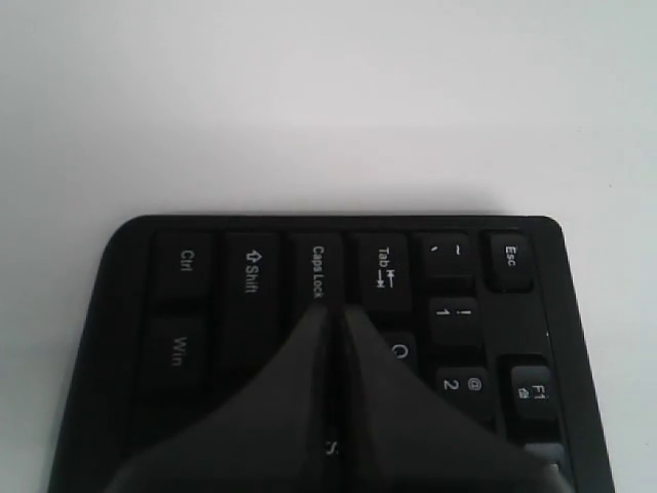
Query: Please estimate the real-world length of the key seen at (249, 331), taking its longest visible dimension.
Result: 3.7 centimeters
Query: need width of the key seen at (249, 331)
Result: 1.5 centimeters
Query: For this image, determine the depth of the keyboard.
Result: 13.9 centimeters
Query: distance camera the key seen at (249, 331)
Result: 13.6 centimeters
